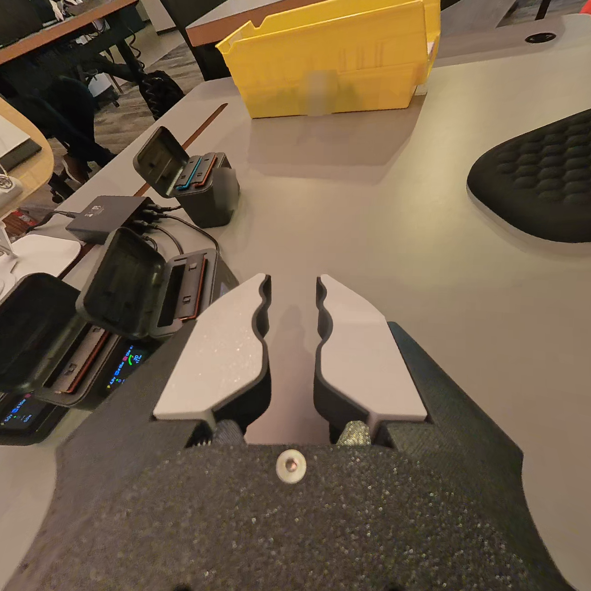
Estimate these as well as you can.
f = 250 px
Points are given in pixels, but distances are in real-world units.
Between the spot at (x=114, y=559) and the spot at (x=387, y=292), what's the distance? around 7.8 in
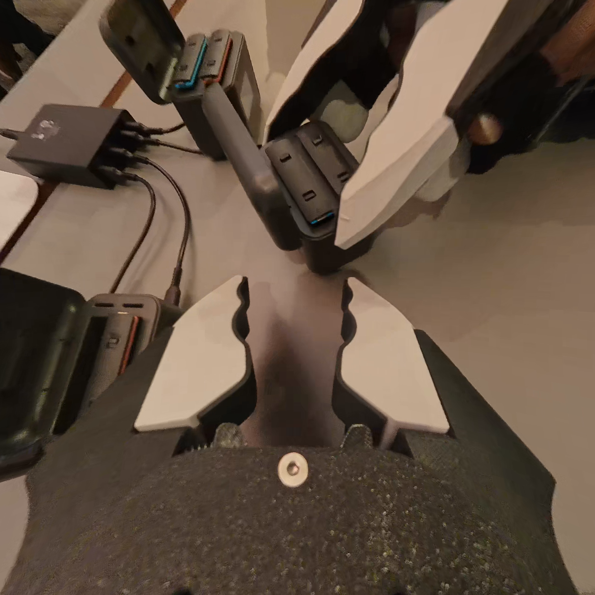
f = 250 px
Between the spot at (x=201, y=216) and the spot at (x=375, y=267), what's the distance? around 5.7 in
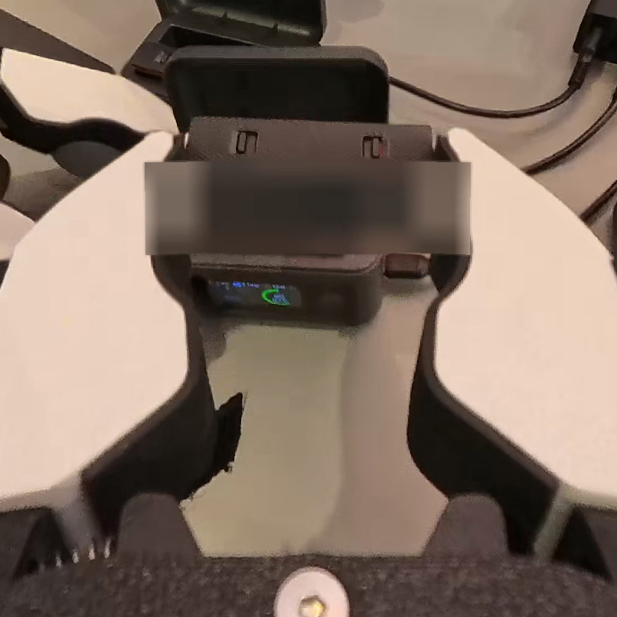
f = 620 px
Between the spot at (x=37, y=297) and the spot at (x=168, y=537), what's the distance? around 1.6 in
